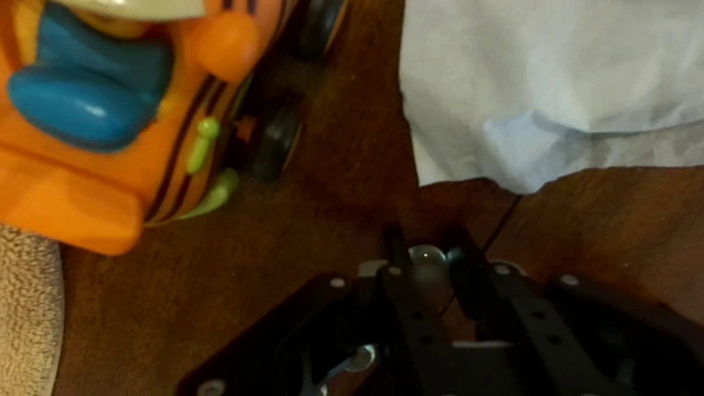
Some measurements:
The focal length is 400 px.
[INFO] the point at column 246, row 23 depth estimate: 9cm.
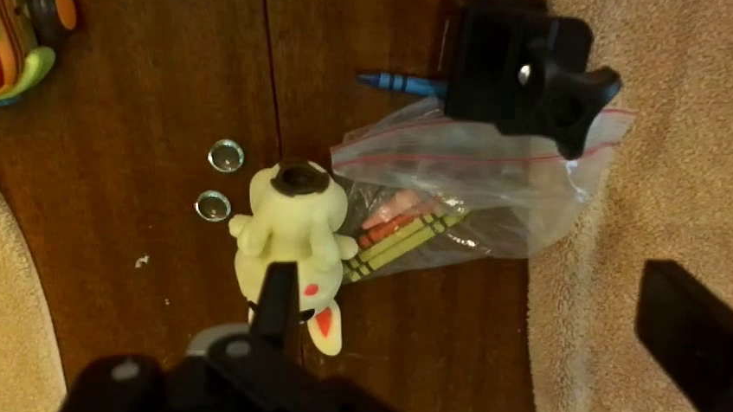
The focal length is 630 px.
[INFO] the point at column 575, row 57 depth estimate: 26cm.
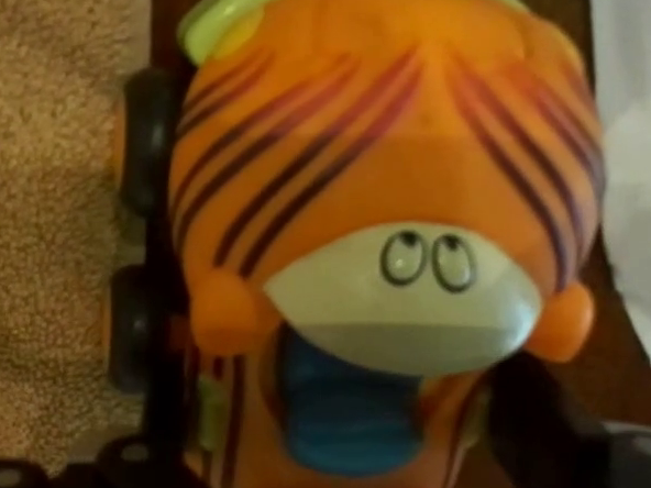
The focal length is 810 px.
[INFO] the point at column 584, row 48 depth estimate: 19cm.
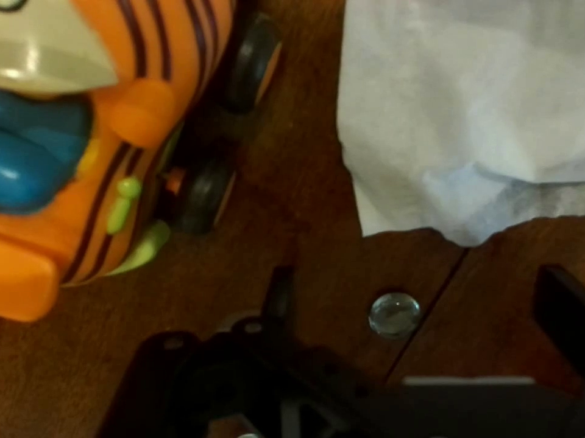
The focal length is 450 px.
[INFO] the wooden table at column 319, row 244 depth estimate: 17cm.
